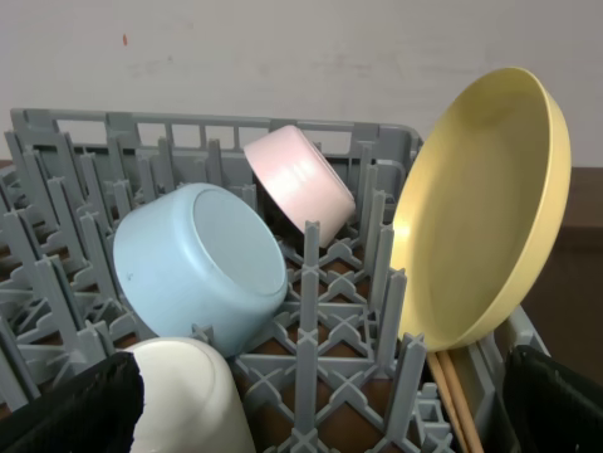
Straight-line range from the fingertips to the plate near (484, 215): 22.4 centimeters.
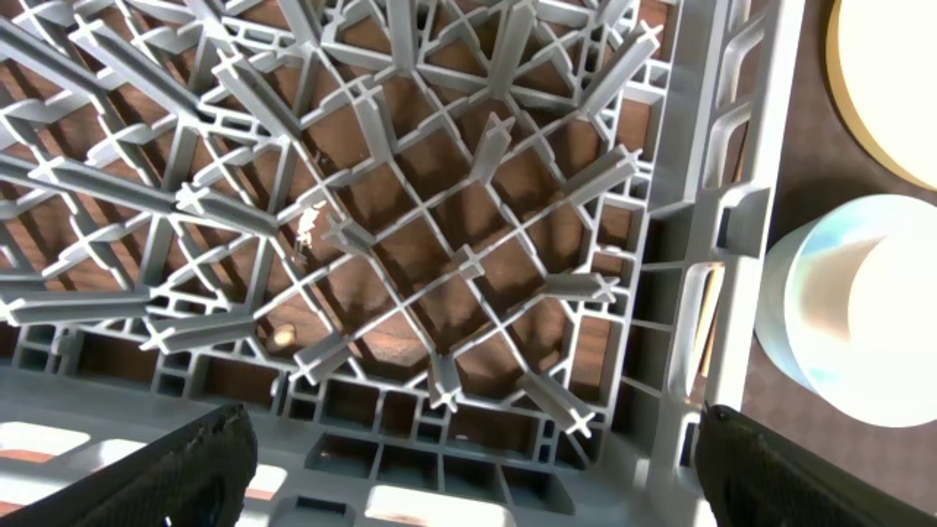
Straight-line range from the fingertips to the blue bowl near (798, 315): 21.3 centimeters.
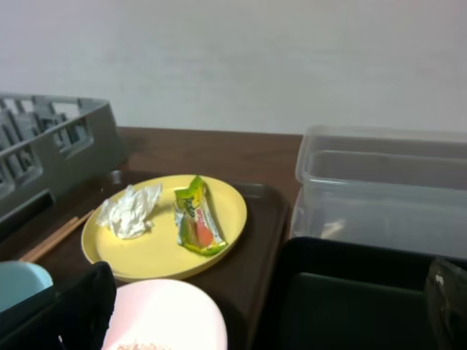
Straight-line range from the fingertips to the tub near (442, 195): 33.0 centimeters.
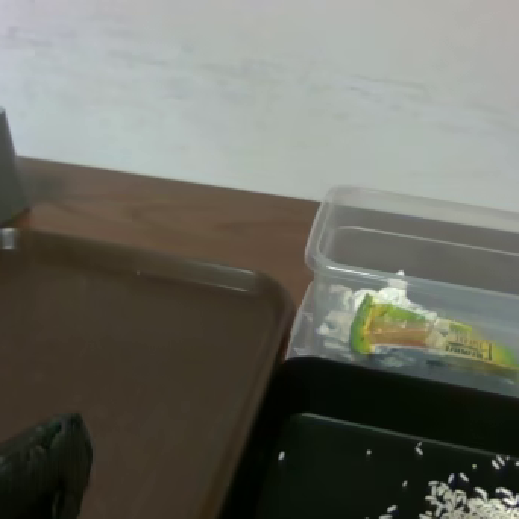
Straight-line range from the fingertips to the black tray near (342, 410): 22.5 centimeters.
